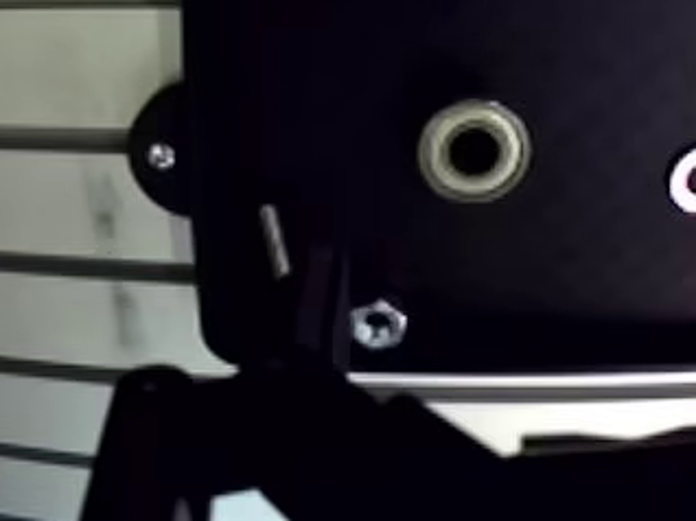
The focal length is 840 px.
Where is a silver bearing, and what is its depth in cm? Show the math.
Position in the image: (480, 123)
Edges: (419, 152), (530, 152)
Size in the image = 530 - 419 = 111 px
Actual size ≈ 3.5 cm
Distance = focal length · actual size / size in the image = 840 · 3.5 / 111 = 26.5 cm
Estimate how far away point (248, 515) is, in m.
0.342
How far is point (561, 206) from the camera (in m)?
0.275
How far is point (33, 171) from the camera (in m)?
0.273
